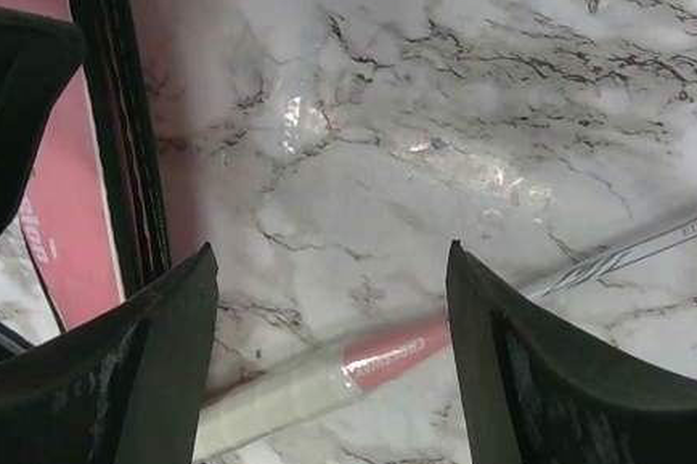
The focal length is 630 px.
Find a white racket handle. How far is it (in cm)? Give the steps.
Position in the image: (313, 387)
Edges: (259, 379), (279, 429)
Apparent size = √((279 − 259)² + (429 − 379)²) = 54 px
Real size ≈ 2.3 cm
Depth = focal length × real size / apparent size = 630 × 2.3 / 54 = 26.8 cm
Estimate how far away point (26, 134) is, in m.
0.182
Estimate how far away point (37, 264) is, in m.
0.311
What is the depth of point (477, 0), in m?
0.210
